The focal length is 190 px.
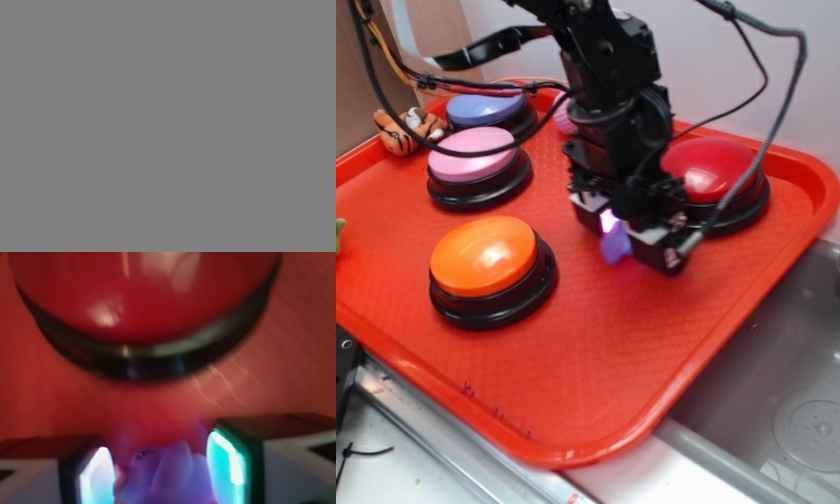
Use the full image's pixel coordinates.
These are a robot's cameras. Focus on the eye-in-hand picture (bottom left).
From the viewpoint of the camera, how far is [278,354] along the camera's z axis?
0.228ft

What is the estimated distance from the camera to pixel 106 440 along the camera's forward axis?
0.066 m

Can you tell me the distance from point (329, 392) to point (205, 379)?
49mm

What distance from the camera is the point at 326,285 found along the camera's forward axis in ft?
0.240

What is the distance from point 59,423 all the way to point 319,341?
0.348 feet

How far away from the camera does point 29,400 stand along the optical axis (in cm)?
6.7

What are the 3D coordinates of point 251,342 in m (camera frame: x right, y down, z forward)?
(0.031, -0.013, 0.070)

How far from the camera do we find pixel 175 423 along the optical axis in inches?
2.64

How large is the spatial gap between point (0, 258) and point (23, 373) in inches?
2.37

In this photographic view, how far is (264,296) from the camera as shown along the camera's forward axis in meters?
0.072

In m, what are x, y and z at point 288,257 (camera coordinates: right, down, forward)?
(0.051, -0.051, 0.074)

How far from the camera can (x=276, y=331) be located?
0.231 ft

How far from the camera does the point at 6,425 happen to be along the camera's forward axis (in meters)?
0.066
